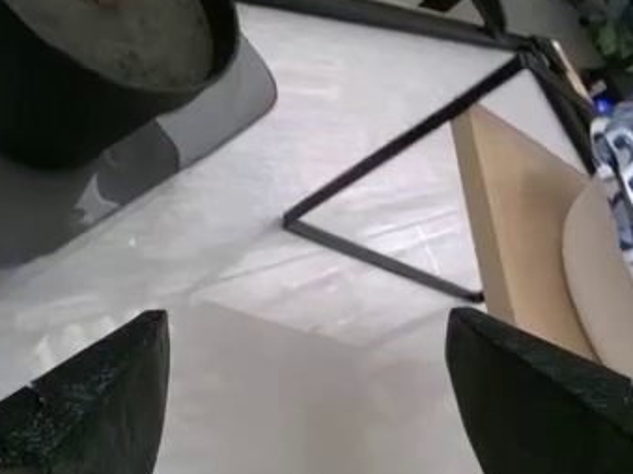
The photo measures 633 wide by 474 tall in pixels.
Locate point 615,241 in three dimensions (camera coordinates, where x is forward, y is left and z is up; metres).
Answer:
(0.249, -0.116, -0.002)

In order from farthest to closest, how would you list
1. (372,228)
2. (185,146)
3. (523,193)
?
(372,228) > (185,146) > (523,193)

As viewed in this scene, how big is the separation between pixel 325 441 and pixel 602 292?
0.562 feet

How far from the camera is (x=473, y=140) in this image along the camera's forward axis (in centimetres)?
28.9

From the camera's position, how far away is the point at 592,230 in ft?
0.867

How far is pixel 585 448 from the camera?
2.81 inches

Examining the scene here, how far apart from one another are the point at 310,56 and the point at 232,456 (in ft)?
1.080

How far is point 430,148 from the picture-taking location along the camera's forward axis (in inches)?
22.18

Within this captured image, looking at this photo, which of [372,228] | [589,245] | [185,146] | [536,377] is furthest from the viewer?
[372,228]

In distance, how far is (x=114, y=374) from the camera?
0.076m

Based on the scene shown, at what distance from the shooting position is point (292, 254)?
39.2cm

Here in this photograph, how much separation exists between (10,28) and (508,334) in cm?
20.0

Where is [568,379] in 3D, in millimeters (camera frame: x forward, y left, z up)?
(79, -31, -18)

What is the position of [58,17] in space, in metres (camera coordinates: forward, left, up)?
(0.227, 0.102, 0.087)

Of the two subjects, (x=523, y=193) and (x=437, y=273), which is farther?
(x=437, y=273)

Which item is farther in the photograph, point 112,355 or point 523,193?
point 523,193

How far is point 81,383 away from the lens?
0.072m

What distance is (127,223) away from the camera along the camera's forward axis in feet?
1.051

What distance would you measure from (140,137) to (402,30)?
37.4 cm

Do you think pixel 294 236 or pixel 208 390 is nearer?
pixel 208 390

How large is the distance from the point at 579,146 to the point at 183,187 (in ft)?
1.971

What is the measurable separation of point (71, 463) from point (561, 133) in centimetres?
81.1

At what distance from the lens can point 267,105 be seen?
12.24 inches
